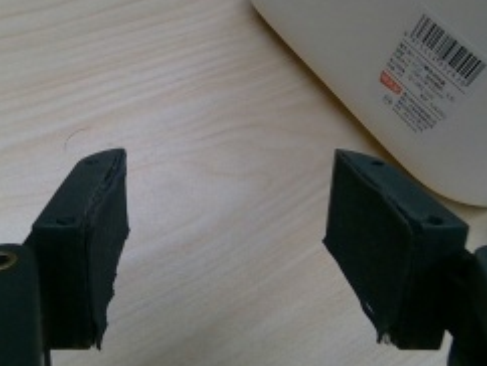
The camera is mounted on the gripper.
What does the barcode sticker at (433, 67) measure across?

Approx. 2.6 centimeters

